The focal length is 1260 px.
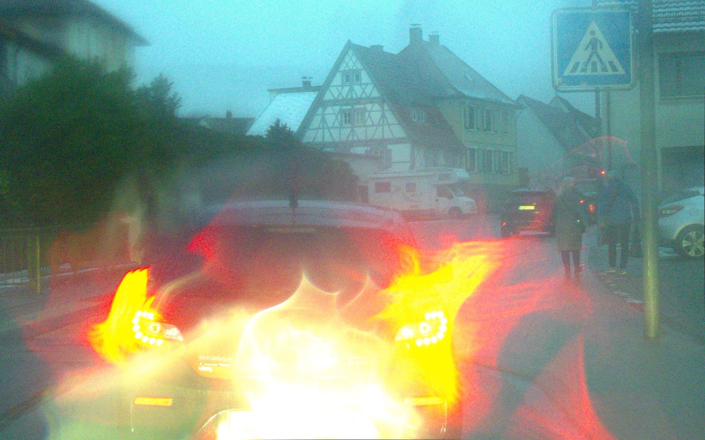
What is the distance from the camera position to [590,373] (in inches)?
408

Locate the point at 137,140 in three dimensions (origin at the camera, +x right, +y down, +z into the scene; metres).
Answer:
(-4.98, -1.73, 29.39)

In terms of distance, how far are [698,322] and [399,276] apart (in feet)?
29.6

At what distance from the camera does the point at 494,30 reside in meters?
12.4

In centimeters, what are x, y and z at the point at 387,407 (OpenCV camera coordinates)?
(16, 83, 550)

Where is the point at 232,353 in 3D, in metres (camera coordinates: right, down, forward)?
(-0.52, 0.61, 5.57)

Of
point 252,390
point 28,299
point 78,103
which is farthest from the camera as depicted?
point 78,103

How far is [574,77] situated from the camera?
12269 mm

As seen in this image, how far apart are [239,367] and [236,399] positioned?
15 centimetres

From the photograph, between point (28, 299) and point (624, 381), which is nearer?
point (624, 381)

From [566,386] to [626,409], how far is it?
1.17 meters

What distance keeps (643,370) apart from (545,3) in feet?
12.9

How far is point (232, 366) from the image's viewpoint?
5529mm

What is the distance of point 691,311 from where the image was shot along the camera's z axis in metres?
14.7

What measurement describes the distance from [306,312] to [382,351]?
378 mm

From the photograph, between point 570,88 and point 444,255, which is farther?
point 570,88

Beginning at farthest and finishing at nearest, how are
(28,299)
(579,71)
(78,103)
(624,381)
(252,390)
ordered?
1. (78,103)
2. (28,299)
3. (579,71)
4. (624,381)
5. (252,390)

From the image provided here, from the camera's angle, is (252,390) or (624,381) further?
(624,381)

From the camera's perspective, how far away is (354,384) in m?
5.50

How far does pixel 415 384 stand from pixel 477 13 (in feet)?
24.4

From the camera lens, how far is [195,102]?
31.5 m

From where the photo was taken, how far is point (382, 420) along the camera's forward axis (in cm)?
547

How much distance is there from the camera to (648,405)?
874 centimetres
